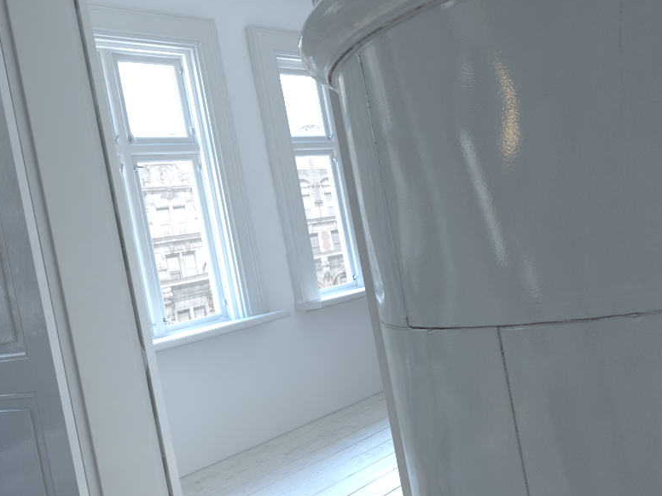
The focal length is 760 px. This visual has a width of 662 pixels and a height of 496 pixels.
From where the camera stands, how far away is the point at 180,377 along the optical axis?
413 centimetres

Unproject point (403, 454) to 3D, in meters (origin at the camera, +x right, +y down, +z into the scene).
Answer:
(0.15, 0.43, 1.57)

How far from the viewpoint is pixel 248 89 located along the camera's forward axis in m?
4.79

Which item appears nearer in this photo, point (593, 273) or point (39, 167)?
point (593, 273)

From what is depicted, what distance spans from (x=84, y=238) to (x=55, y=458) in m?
0.72

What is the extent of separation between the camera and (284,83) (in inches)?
203

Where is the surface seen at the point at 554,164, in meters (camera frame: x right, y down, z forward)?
(0.20, -0.07, 0.66)

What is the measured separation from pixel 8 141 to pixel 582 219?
219 cm

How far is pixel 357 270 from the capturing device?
17.6ft

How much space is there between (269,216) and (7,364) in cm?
238

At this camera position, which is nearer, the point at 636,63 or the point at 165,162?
the point at 636,63

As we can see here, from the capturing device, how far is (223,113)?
4528 mm

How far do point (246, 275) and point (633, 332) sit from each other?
3.92 m

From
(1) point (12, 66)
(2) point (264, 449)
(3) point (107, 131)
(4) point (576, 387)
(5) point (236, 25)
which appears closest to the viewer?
(4) point (576, 387)

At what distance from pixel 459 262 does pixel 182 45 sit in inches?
157

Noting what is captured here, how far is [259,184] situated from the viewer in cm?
475

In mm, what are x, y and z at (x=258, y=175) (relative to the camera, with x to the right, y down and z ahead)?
(-448, -454, 4758)

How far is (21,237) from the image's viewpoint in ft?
8.04

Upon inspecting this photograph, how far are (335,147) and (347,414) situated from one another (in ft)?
6.13

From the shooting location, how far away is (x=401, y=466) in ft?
5.17

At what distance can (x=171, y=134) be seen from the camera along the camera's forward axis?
441 centimetres

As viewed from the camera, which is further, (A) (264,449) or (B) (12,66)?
(A) (264,449)

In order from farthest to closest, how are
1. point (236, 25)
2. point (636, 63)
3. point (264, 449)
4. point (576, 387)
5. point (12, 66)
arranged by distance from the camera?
point (236, 25), point (264, 449), point (12, 66), point (576, 387), point (636, 63)
